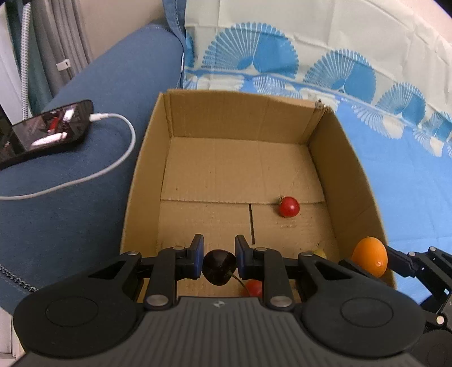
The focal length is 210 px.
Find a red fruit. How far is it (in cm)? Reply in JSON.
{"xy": [254, 288], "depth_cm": 22.3}
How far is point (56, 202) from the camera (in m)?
0.163
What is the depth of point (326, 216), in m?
0.309
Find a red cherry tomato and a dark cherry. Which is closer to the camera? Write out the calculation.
Red cherry tomato: pixel (288, 207), depth ≈ 29.2 cm
Dark cherry: pixel (219, 267), depth ≈ 12.9 cm
Comparison: 12.9 < 29.2
Closer to the camera: dark cherry
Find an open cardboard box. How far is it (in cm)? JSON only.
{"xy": [355, 181], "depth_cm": 25.1}
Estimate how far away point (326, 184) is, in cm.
32.4
